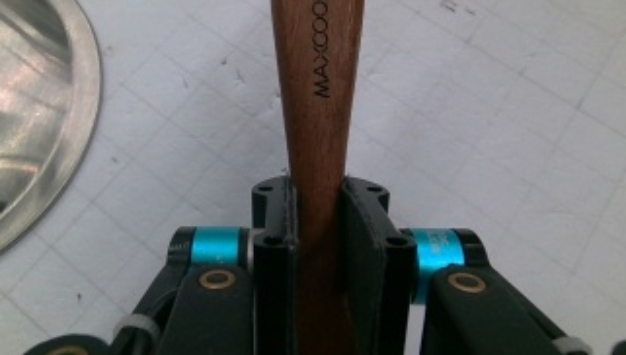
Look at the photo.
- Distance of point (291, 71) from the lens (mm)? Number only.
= 87
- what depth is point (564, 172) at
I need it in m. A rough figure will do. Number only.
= 0.16
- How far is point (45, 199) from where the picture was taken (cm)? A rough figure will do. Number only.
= 14
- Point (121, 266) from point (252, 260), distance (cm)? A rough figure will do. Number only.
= 7
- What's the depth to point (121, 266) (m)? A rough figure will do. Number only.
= 0.13
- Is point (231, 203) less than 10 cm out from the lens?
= No.
